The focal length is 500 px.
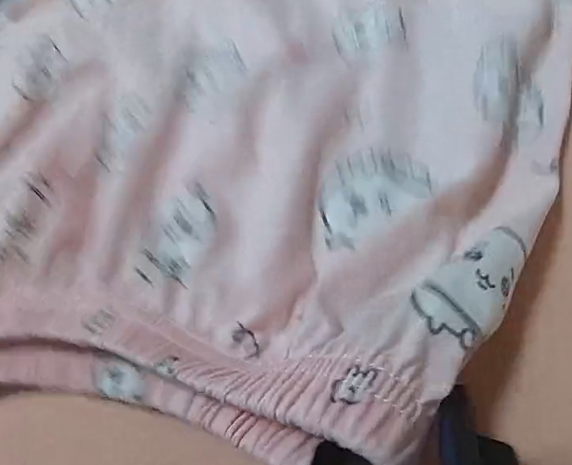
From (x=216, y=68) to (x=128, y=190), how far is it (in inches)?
2.72

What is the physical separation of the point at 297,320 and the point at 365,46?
124mm

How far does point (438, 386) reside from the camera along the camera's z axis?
0.358ft

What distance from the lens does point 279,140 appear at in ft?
0.628

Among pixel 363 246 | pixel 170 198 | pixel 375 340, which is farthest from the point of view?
pixel 170 198

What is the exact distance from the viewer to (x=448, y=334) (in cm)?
11.7

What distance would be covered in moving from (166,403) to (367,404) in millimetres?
77

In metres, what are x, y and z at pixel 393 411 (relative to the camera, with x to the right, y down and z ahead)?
(0.022, 0.039, 0.102)

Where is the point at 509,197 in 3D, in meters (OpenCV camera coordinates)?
(0.073, -0.013, 0.154)

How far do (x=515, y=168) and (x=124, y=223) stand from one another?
0.152m

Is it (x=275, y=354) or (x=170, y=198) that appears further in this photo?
(x=170, y=198)

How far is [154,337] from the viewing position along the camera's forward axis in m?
0.164

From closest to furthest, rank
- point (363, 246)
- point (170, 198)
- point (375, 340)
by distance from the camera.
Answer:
point (375, 340) < point (363, 246) < point (170, 198)

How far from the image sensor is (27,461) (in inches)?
6.77

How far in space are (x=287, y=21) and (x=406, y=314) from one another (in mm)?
164

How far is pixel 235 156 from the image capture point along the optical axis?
0.195 m

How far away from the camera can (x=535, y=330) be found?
0.440 ft

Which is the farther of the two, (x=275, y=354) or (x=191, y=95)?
(x=191, y=95)

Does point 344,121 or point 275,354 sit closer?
point 275,354

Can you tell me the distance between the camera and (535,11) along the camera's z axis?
191 millimetres

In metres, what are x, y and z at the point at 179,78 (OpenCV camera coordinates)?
(-0.053, -0.073, 0.230)

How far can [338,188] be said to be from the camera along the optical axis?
17.4 cm

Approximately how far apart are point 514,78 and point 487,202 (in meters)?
0.059
